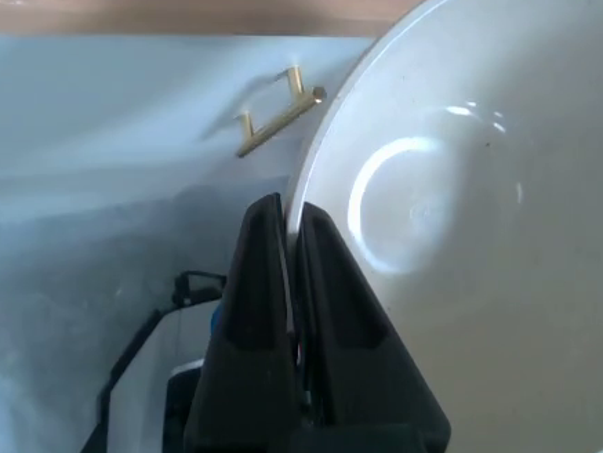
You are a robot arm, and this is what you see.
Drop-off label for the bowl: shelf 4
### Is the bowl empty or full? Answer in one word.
Empty

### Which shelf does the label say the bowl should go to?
Shelf 4

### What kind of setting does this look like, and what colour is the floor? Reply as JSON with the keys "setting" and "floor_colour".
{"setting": "indoors, beside a pale cabinet front", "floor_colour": "grey"}

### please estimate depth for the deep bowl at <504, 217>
about 0.180 m

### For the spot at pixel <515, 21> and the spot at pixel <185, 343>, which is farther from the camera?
the spot at pixel <185, 343>

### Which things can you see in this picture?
A pale bowl held by black gripper fingers, a gold handle on a light front, and some black and white equipment below.

